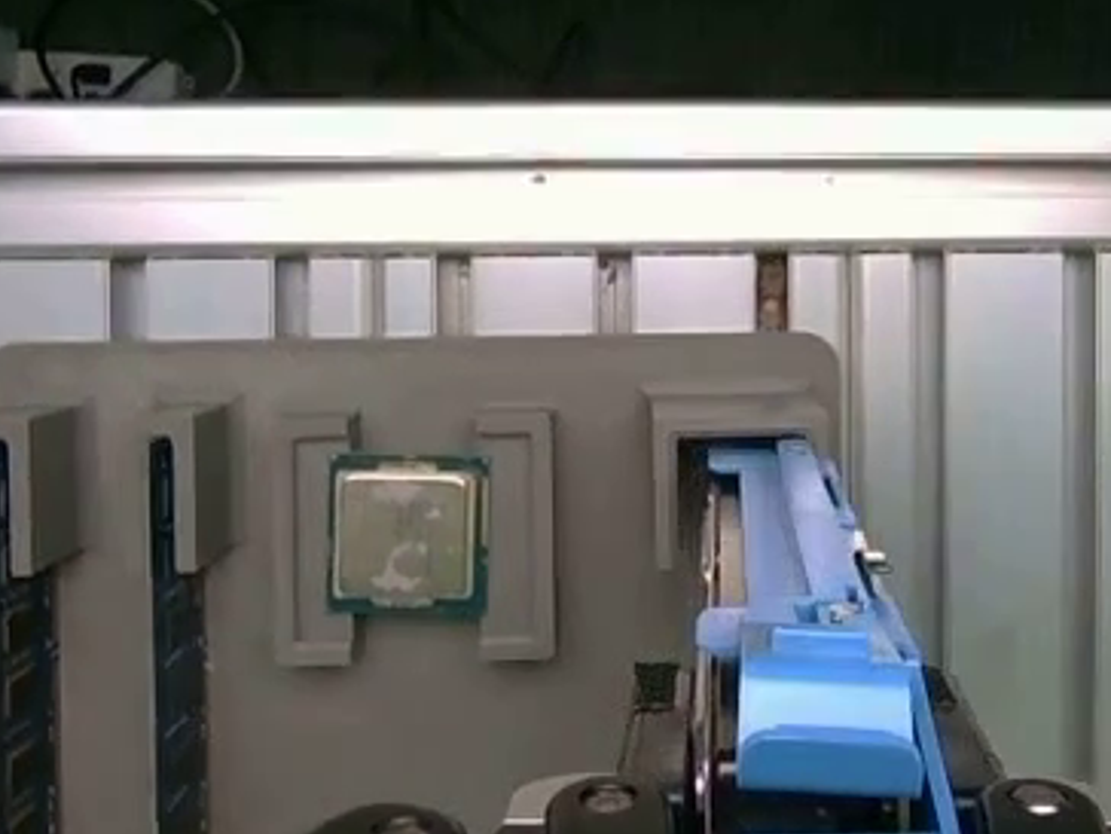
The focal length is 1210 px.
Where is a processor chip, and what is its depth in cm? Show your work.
Location: (410, 554)
Edges: (408, 459), (408, 612)
Size in the image = 612 − 459 = 153 px
Actual size ≈ 3.6 cm
Distance = focal length × actual size ÷ size in the image = 1210 × 3.6 ÷ 153 = 28.5 cm
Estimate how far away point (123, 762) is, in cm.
28.7
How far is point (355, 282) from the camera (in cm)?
30.0
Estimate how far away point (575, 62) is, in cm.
114.0
